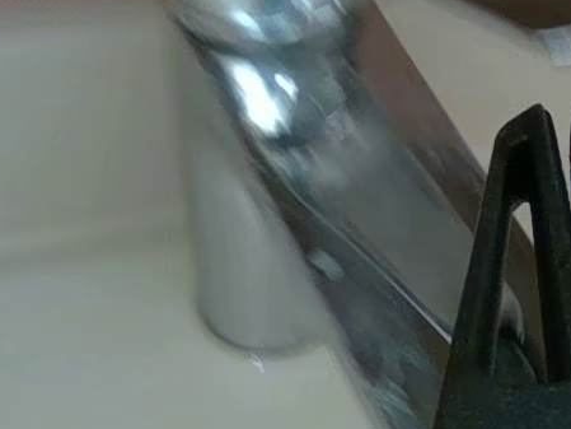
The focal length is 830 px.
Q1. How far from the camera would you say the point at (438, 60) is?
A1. approx. 0.311 metres

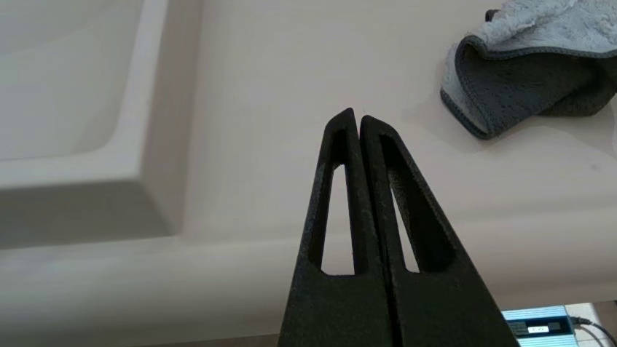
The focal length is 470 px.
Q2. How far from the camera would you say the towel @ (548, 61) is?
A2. approx. 0.250 metres

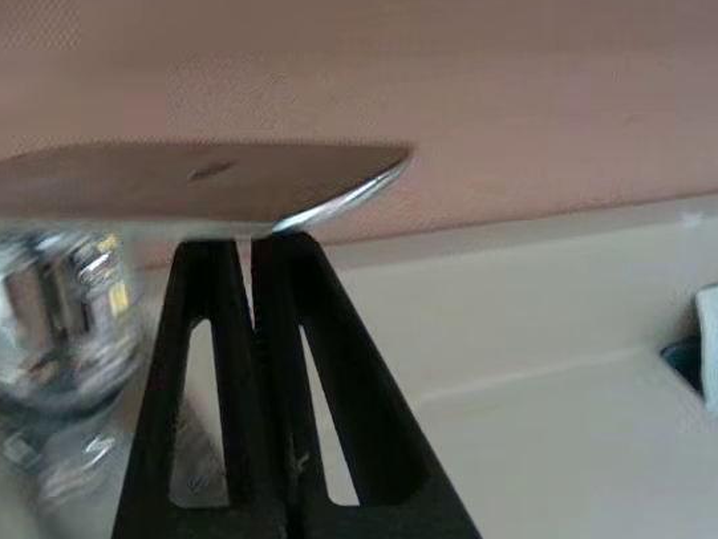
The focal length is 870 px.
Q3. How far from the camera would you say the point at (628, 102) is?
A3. approx. 0.366 metres

